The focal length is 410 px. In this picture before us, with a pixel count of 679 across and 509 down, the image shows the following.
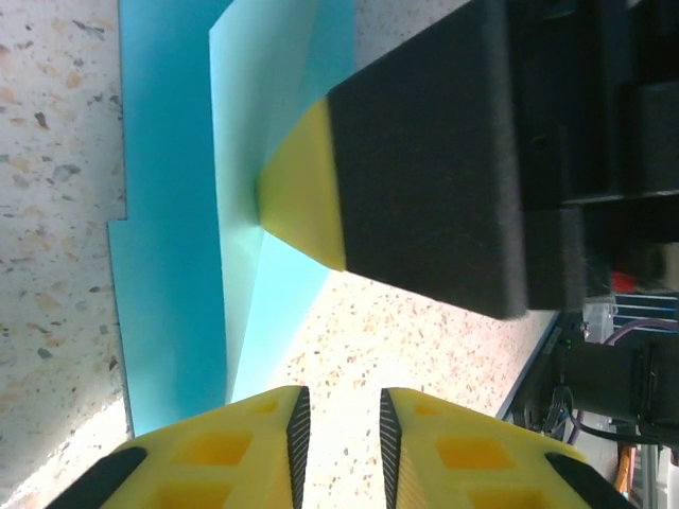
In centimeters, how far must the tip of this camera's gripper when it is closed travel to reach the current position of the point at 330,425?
8.1

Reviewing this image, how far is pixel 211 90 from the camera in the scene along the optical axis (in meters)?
0.124

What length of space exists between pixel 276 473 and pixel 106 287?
0.232ft

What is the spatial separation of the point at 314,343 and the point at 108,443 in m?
0.075

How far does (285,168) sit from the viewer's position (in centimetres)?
9.8

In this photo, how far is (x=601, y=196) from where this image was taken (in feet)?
0.245

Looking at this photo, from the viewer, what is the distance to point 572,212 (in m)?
0.075

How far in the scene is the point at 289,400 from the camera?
0.263ft

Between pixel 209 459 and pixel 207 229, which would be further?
pixel 207 229

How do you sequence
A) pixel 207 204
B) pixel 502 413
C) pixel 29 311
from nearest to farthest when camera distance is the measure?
pixel 29 311, pixel 207 204, pixel 502 413

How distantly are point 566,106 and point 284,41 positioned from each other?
10.4 cm

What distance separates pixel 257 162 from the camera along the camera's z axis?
0.137 m

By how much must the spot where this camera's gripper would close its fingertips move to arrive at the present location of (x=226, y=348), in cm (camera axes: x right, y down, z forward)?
(-3.7, -0.5, 3.7)

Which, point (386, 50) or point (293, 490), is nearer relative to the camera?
point (293, 490)

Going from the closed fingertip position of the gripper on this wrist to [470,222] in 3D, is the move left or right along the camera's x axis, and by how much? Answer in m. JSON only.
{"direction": "right", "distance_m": 0.022}

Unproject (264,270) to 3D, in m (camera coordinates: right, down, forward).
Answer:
(-0.025, 0.006, 0.141)

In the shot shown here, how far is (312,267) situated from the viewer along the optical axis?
0.158 metres

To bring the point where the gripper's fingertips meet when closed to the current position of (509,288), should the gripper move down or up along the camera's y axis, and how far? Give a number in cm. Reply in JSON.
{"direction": "up", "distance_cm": 2.8}

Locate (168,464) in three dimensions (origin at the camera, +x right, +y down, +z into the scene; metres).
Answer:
(-0.025, 0.031, 0.059)

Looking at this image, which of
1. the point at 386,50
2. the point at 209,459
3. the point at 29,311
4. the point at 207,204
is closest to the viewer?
the point at 209,459

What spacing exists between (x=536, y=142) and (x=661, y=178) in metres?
0.021

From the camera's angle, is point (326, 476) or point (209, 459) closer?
point (209, 459)

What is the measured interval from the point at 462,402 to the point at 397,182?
0.216 m

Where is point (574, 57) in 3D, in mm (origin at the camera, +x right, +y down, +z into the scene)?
(44, -37, 76)

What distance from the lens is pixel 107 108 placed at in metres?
0.103

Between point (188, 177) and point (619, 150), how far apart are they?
10.5 centimetres

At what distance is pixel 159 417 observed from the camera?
114 millimetres
